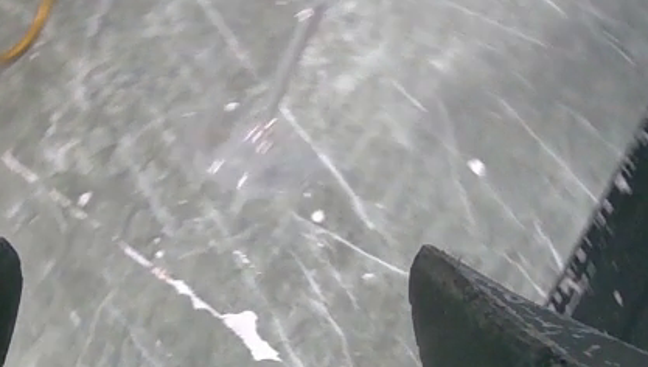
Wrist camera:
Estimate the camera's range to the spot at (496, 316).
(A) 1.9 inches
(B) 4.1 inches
B
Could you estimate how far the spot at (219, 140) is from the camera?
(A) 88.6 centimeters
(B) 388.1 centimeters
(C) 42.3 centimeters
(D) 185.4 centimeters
C
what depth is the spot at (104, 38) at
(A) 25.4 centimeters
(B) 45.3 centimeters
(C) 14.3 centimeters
B
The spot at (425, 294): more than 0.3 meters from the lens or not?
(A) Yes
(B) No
B
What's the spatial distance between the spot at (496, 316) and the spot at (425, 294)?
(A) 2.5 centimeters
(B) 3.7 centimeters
B
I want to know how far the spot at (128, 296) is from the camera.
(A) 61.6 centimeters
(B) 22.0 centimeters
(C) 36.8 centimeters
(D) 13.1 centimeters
C
